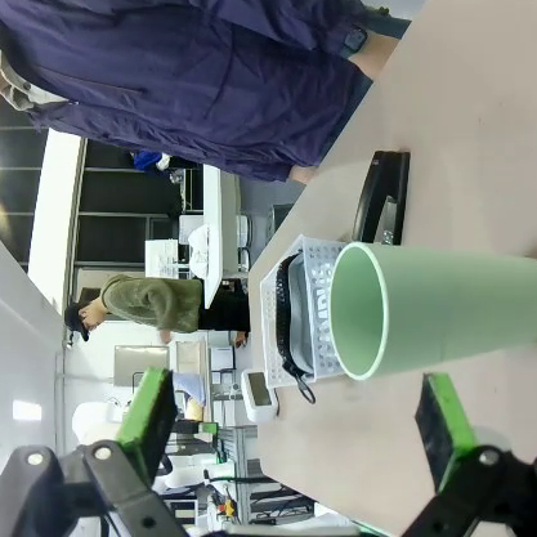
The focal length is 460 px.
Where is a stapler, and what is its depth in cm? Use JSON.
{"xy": [381, 198], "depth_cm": 51.8}
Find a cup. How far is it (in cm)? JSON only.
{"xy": [443, 310], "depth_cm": 25.7}
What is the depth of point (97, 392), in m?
5.116
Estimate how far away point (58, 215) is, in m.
5.045
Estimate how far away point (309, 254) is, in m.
0.670
